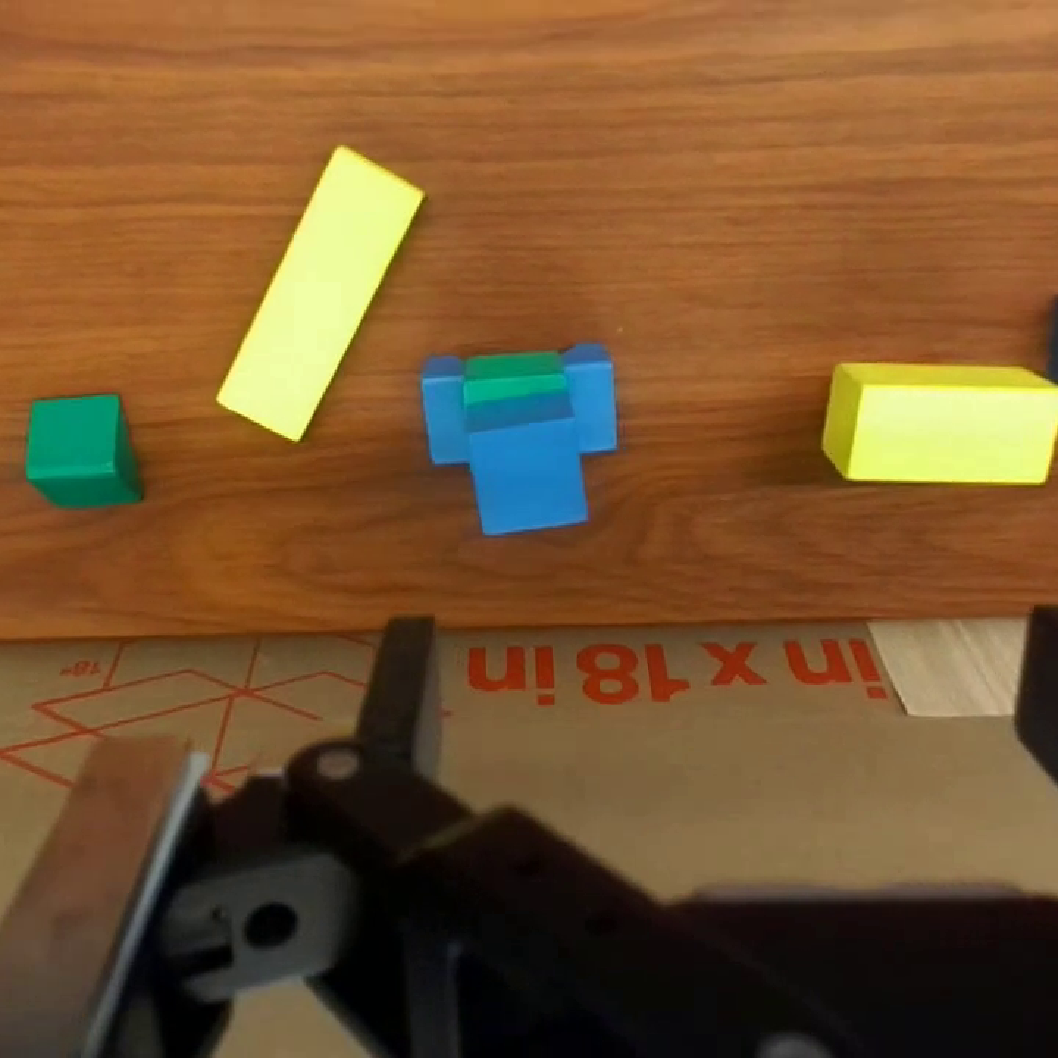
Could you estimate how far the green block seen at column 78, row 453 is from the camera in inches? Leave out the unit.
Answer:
13.8
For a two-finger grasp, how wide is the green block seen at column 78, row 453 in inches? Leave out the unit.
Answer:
1.3
